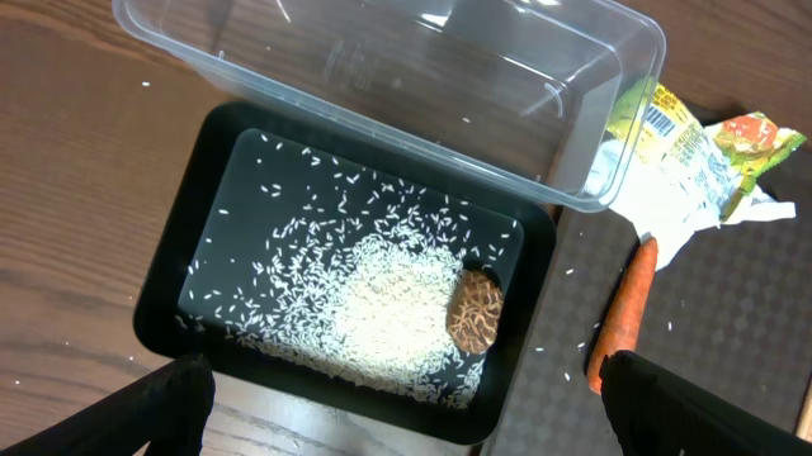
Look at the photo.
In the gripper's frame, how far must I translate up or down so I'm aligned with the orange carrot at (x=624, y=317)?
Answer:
down: 13.9 cm
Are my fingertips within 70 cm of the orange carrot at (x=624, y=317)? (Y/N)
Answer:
Y
